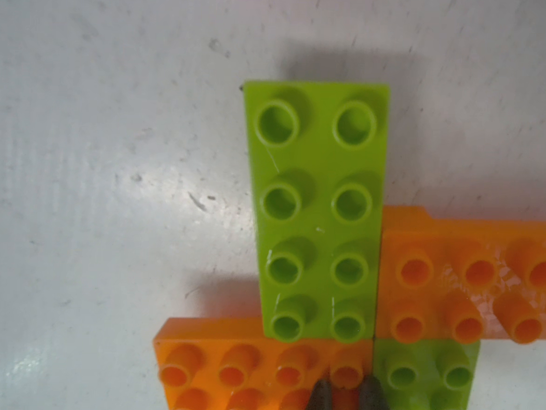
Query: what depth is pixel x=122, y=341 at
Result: 11.4 cm
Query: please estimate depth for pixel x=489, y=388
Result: 10.7 cm
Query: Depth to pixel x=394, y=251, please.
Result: 7.2 cm
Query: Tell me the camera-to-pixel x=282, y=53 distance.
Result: 8.0 cm
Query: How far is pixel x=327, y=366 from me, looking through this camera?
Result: 8.5 cm
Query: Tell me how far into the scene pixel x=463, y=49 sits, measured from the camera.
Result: 7.4 cm
